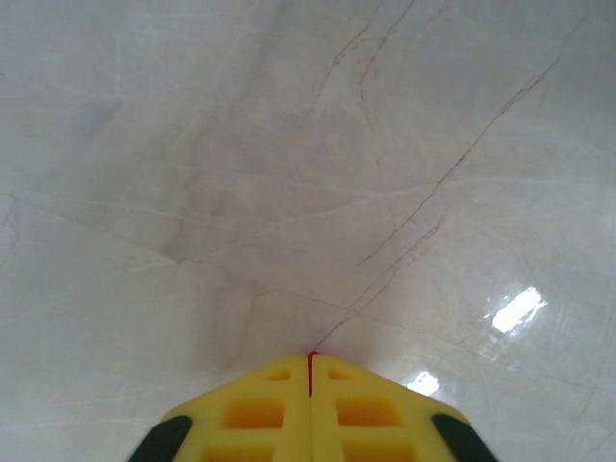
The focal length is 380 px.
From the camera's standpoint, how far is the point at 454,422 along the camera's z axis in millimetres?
60

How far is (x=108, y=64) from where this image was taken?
3.26 inches

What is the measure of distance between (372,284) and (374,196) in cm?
2.2

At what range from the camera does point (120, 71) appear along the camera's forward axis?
0.273 feet

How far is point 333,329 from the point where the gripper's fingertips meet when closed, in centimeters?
1.2

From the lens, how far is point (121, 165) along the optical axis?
8.7 centimetres

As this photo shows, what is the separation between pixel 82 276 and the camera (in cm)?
9.2

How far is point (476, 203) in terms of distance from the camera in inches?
3.55

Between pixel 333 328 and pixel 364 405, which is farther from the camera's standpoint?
pixel 333 328

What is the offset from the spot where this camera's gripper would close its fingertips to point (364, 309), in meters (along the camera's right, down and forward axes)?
(0.014, -0.016, 0.002)

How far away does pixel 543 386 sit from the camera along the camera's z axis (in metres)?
0.10

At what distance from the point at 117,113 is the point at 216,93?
2.3 cm

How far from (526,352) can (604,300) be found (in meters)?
0.02

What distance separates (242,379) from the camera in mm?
76

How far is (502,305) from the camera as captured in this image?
95mm

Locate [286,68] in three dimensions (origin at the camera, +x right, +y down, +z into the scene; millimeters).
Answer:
(-4, -36, 84)

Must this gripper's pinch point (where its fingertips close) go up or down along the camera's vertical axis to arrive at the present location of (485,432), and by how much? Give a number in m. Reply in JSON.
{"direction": "down", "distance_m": 0.020}

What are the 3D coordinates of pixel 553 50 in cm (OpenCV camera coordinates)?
(5.6, -4.1, 8.4)

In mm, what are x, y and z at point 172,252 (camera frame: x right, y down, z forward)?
(-32, 5, 91)

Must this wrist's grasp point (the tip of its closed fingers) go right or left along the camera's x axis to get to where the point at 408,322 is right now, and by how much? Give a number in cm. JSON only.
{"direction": "right", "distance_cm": 2.5}

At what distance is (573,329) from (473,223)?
0.04m

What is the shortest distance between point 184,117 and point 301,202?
0.108ft

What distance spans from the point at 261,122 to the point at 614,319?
10.2 cm

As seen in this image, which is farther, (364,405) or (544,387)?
(544,387)
